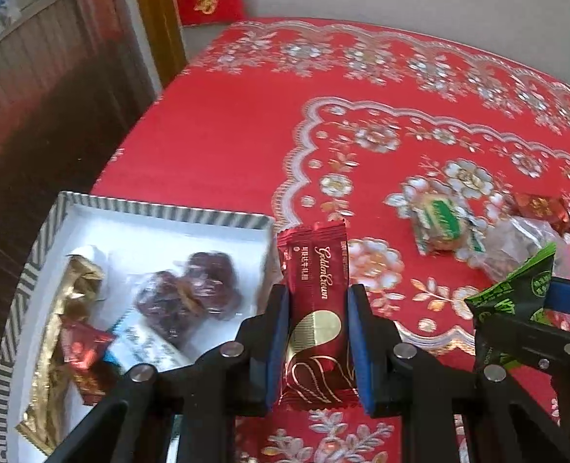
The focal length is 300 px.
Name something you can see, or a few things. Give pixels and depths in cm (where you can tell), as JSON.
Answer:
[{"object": "gold wrapper", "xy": [55, 322]}, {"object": "striped box", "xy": [164, 212], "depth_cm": 22.5}, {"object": "green-labelled pastry", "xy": [441, 222], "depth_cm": 20.9}, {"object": "red flowered tablecloth", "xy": [417, 132], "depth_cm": 30.2}]

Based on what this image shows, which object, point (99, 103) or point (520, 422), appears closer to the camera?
point (520, 422)

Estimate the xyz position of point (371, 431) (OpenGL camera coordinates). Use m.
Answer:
(0.054, -0.135, -0.162)

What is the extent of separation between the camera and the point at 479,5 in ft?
1.197

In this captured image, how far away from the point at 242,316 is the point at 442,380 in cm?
16.2

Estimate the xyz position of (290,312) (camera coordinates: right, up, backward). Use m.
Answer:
(0.002, -0.033, -0.121)

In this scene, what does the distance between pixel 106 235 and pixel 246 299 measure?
0.502 ft

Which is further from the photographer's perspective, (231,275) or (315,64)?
(315,64)

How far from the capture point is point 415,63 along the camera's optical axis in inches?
15.37

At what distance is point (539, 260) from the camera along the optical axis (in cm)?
10.7

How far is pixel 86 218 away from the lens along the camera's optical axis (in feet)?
0.845

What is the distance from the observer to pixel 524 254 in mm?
179

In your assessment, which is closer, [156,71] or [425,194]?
[425,194]

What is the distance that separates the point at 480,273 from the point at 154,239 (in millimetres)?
283

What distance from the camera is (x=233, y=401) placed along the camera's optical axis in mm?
68

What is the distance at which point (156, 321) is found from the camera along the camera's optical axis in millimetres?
178

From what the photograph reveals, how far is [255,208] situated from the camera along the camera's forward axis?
10.21 inches

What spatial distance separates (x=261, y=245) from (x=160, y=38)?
600mm
